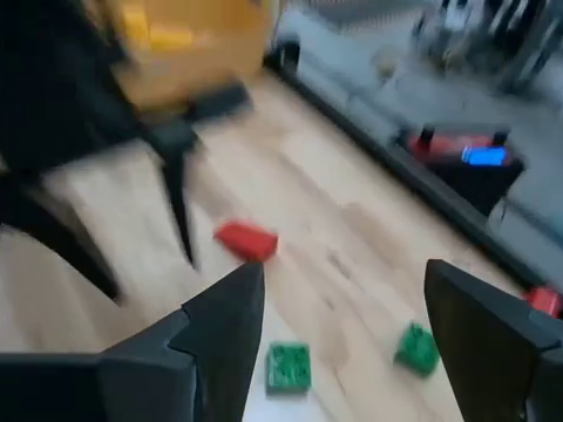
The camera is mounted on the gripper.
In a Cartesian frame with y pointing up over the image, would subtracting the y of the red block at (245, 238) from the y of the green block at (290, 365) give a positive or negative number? negative
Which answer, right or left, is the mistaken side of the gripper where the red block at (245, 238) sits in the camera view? right
